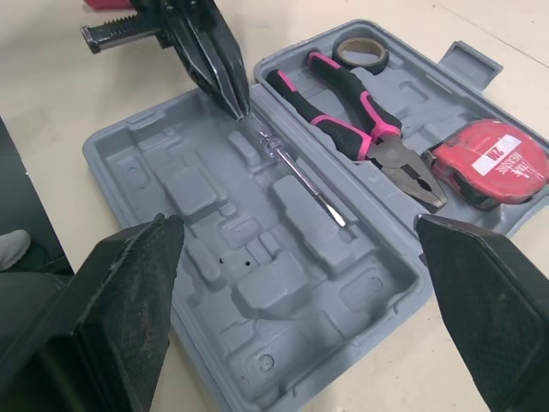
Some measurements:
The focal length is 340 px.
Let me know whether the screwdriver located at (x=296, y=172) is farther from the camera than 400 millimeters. No.
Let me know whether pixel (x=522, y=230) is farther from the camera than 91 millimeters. Yes.
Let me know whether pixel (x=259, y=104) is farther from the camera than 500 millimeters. No.
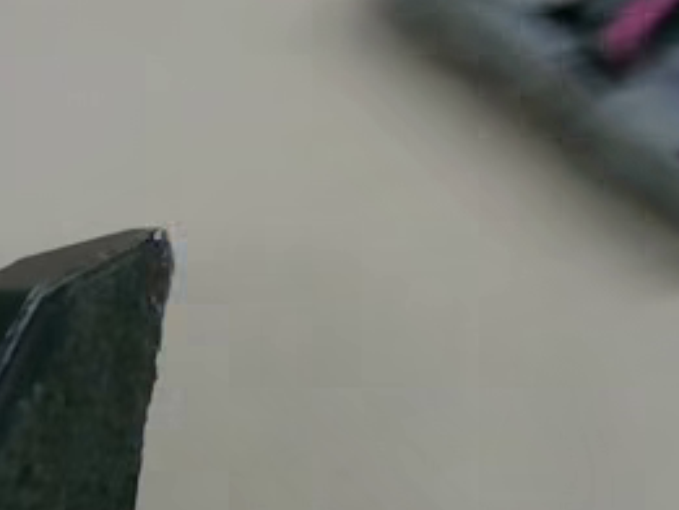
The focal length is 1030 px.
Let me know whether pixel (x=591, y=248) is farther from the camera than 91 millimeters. Yes.
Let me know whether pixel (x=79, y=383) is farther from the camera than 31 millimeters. Yes.
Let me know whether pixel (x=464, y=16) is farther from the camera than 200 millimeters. Yes.
